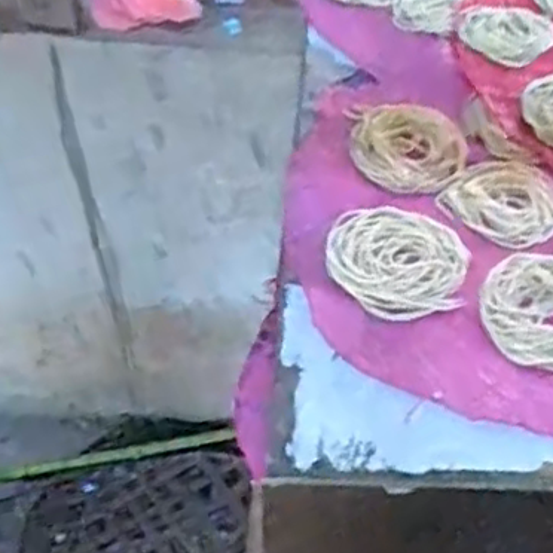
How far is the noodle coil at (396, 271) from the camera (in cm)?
47.4
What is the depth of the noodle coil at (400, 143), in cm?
54.2
